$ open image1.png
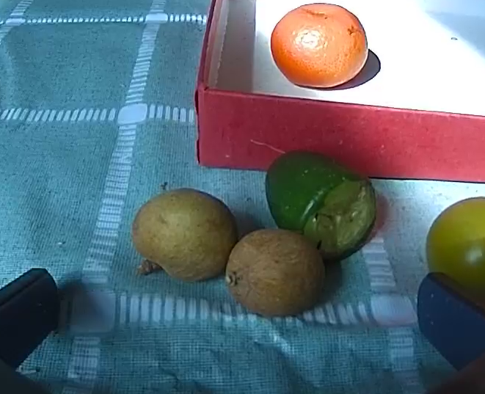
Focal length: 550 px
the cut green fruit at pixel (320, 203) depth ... 16 centimeters
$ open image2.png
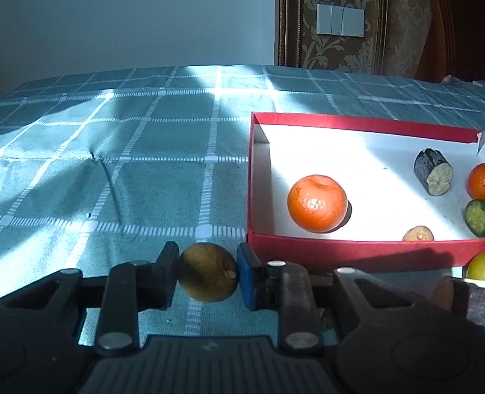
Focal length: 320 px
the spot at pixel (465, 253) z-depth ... 18 centimeters
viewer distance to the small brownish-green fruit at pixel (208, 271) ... 14 centimeters
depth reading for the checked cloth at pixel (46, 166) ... 29 centimeters
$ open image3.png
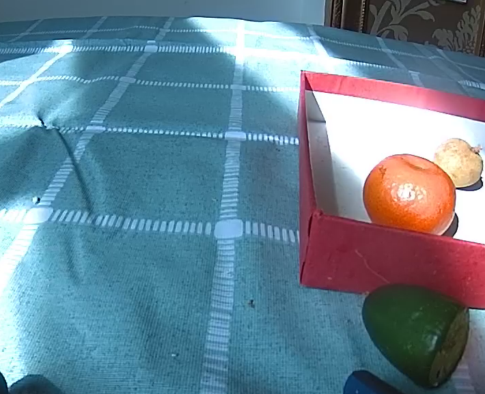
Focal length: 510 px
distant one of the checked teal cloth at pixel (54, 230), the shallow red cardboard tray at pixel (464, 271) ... the checked teal cloth
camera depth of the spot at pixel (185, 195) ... 25 centimeters
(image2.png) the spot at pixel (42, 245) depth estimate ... 21 centimeters
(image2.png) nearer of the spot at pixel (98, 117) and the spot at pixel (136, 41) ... the spot at pixel (98, 117)
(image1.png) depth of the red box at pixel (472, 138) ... 19 centimeters
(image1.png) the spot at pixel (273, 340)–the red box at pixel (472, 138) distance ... 10 centimeters
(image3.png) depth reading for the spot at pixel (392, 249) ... 18 centimeters
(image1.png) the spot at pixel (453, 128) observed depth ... 18 centimeters
